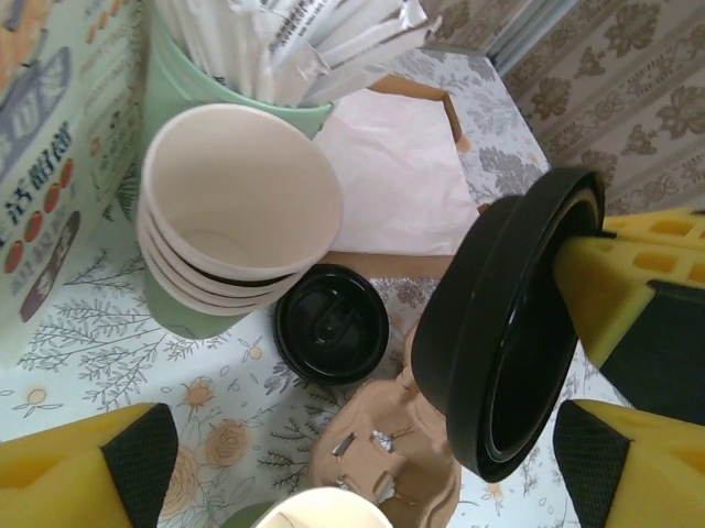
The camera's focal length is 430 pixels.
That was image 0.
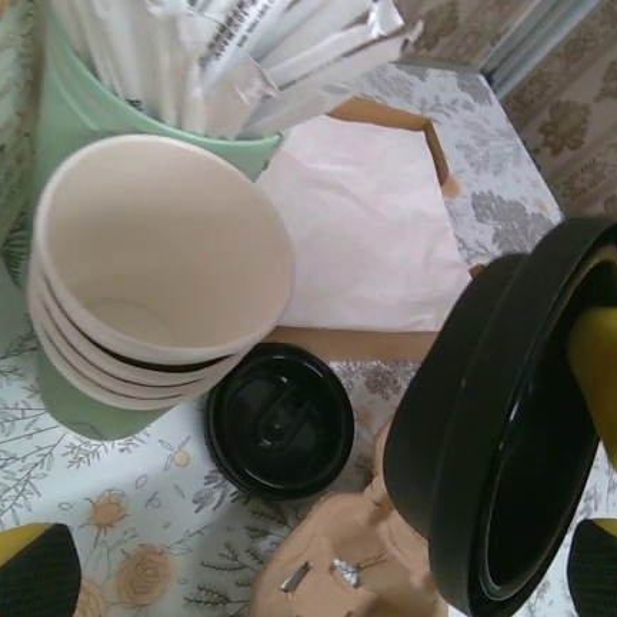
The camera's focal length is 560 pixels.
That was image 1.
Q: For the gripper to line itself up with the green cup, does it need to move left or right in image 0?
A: left
